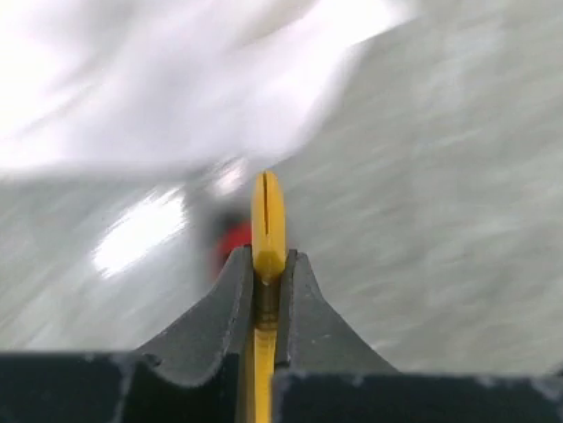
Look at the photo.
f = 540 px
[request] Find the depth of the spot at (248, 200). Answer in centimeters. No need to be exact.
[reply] 29 centimeters
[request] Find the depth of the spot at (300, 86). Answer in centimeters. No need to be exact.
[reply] 27 centimeters
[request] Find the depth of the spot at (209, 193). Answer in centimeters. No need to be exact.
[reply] 28 centimeters
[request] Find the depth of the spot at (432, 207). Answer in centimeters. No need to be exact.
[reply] 32 centimeters
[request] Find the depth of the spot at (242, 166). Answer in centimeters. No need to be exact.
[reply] 28 centimeters
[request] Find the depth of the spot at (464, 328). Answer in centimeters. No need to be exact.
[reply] 36 centimeters
